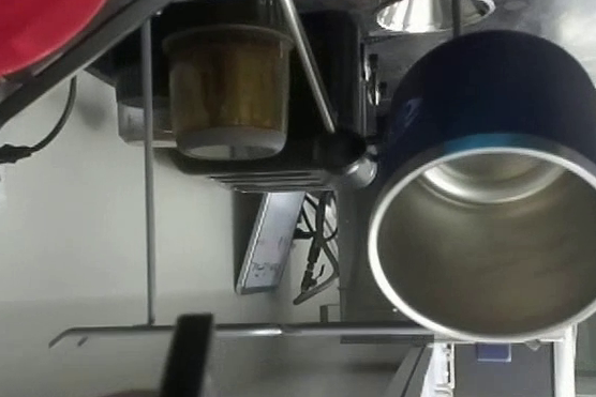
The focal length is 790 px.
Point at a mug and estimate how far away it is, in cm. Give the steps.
Position in the image: (502, 193)
Endpoints: (446, 43), (522, 340)
Apparent size = sqrt((522 - 446)**2 + (340 - 43)**2) = 307 px
Real size ~ 12.1 cm
Distance from the camera = focal length * real size / apparent size = 790 * 12.1 / 307 = 31.1 cm
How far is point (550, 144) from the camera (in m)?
0.253
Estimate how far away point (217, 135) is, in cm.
68.0
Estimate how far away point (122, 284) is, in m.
0.884
